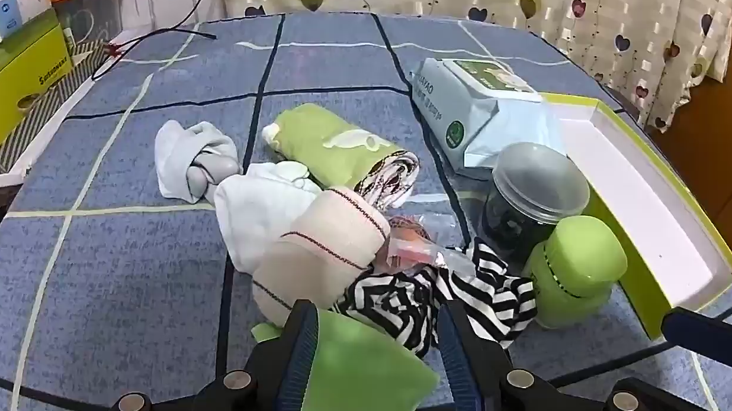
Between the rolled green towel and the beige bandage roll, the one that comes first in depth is the beige bandage roll.
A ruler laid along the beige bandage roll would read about 8.0 cm.
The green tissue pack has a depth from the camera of 16.7 cm.
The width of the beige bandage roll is 4.2 cm.
